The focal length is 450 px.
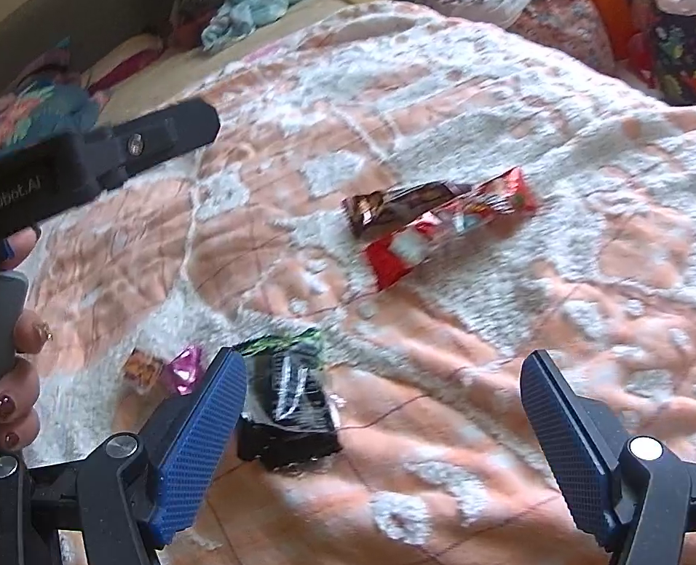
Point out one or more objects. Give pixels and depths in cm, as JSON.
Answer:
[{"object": "red wrapper", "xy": [449, 228], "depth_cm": 23.5}, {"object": "black-and-green wrapper", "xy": [289, 395], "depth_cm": 19.3}, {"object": "small pink-and-orange wrapper", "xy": [165, 370], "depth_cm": 22.0}, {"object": "brown wrapper", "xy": [398, 206], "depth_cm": 26.4}, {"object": "orange-and-white blanket", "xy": [642, 275], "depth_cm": 18.9}]

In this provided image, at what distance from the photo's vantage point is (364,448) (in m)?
0.183

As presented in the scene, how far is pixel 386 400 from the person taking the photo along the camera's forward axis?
19.9 centimetres

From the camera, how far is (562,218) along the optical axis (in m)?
0.231

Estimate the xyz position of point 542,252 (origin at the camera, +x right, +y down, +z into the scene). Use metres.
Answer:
(0.103, -0.015, 0.221)

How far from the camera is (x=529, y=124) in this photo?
29.1 cm

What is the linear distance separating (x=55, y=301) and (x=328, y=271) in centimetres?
30.9

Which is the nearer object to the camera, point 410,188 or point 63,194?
point 63,194

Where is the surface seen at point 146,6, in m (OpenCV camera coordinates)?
(-0.956, -1.223, 1.607)

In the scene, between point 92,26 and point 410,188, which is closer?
point 410,188

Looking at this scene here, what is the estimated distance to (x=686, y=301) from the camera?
167 mm

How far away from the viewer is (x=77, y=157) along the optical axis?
93 millimetres

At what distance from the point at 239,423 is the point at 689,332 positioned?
0.674ft

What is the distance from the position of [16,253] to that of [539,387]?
0.204 meters

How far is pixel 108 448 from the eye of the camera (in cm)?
7.3

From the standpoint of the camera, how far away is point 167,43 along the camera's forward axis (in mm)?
1561

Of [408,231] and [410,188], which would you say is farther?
[410,188]

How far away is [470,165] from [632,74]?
53.23 inches
